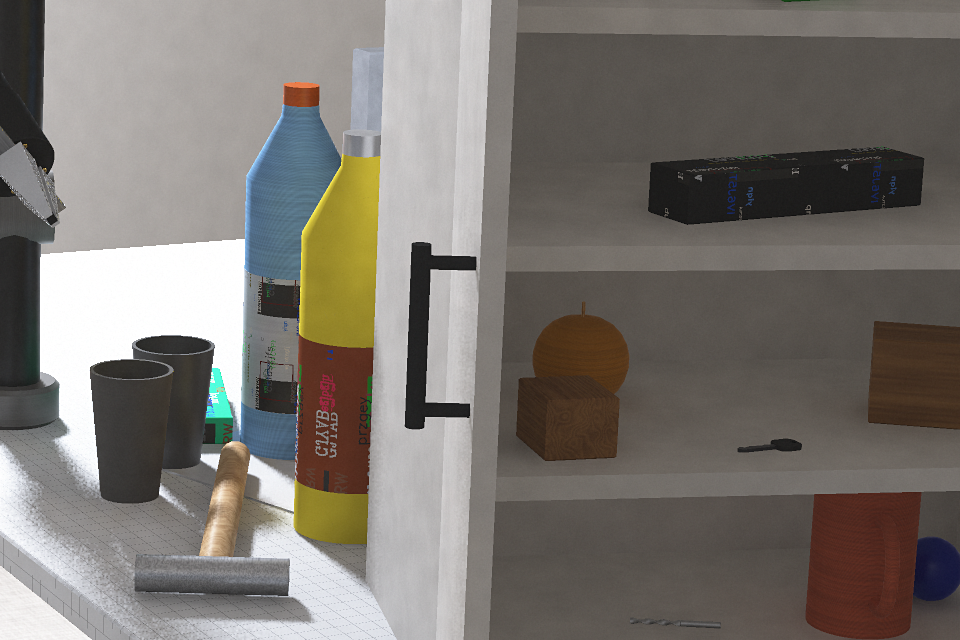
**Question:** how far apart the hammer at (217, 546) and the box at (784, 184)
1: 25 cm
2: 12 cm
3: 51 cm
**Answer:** 3: 51 cm

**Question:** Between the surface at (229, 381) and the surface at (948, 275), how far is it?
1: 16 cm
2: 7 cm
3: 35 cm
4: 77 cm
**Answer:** 4: 77 cm

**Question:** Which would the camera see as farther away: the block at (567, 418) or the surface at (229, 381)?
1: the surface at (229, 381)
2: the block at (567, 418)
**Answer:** 1: the surface at (229, 381)

